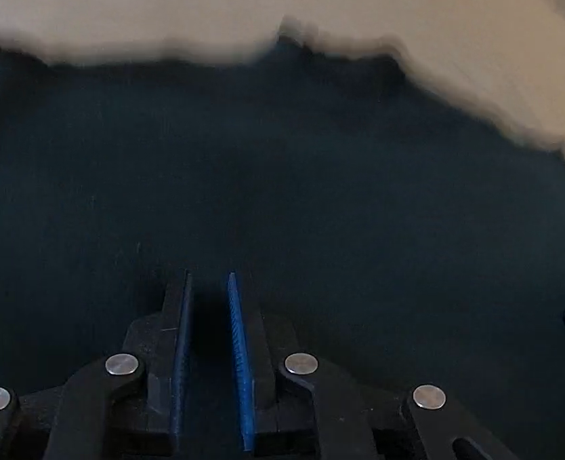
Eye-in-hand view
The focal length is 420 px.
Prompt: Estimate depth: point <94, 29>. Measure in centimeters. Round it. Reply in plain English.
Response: The depth of point <94, 29> is 25cm.

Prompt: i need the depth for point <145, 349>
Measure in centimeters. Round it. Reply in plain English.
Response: Point <145, 349> appears at a camera distance of 9cm.

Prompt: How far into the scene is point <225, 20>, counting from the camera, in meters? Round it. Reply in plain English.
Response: From where the picture was taken, point <225, 20> is about 0.31m away.

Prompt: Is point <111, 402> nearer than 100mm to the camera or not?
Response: yes

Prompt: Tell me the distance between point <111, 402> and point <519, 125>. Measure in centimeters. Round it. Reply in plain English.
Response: The distance from point <111, 402> to point <519, 125> is 47cm.

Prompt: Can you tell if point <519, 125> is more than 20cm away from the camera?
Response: yes

